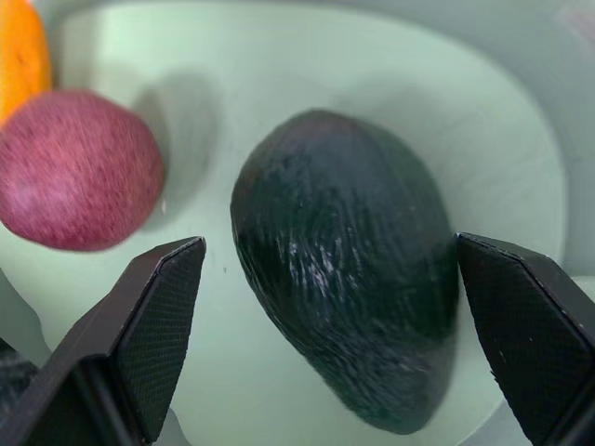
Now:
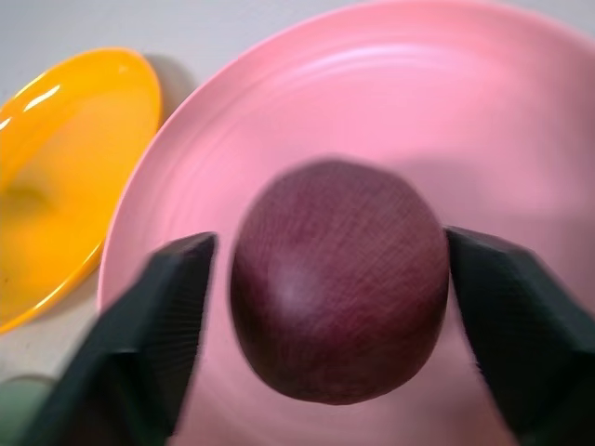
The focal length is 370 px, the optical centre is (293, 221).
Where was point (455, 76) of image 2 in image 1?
out of view
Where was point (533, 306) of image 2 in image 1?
on the gripper
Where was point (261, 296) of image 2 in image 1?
moved
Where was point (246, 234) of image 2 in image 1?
moved
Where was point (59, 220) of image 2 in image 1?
out of view
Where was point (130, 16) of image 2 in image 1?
out of view
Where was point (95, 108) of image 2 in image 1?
out of view
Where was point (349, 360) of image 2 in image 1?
moved
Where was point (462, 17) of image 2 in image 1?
out of view
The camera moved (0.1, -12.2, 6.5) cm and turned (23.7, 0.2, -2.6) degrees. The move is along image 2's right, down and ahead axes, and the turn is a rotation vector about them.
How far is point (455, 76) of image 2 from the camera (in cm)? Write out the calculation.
In image 1: out of view, so can't triangulate
Depth ≈ 14.4 cm
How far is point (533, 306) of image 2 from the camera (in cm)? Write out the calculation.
In image 1: it moves with the camera, so can't triangulate
Depth ≈ 6.4 cm
